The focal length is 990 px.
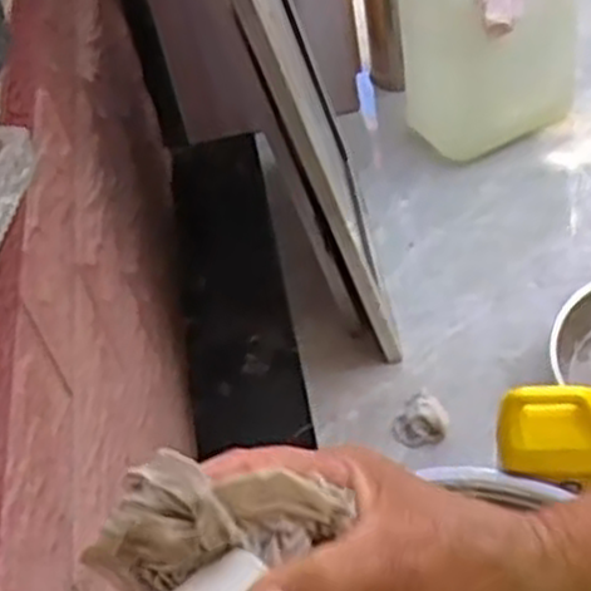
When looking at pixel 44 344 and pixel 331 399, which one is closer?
pixel 44 344

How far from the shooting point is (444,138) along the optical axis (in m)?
2.49

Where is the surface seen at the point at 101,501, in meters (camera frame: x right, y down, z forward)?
(-0.184, 0.197, 0.968)

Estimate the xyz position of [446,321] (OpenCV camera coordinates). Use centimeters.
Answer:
(28.9, 5.0, 186.4)

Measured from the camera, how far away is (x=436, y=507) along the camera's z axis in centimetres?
31.5

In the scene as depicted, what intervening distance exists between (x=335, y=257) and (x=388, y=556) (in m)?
1.46

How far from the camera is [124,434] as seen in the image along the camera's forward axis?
1.15m

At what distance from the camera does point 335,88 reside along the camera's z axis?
249.6 centimetres

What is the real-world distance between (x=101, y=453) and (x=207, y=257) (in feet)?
5.16

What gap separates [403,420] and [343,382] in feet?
0.51

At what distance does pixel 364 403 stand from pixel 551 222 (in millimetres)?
625

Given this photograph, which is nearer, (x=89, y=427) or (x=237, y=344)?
(x=89, y=427)

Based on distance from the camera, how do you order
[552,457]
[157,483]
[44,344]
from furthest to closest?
1. [552,457]
2. [44,344]
3. [157,483]

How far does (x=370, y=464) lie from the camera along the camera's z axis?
12.87 inches

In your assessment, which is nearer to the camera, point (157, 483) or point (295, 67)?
point (157, 483)

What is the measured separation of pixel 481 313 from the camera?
6.115ft

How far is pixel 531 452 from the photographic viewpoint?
133.7cm

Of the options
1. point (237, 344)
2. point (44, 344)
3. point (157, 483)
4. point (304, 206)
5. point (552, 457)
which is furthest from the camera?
point (237, 344)

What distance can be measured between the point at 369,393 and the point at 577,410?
1.761 ft

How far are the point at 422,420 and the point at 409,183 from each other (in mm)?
846

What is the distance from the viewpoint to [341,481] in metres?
0.32

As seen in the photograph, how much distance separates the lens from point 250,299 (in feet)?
8.65

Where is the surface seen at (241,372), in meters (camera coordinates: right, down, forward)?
(-0.099, 0.144, 1.879)
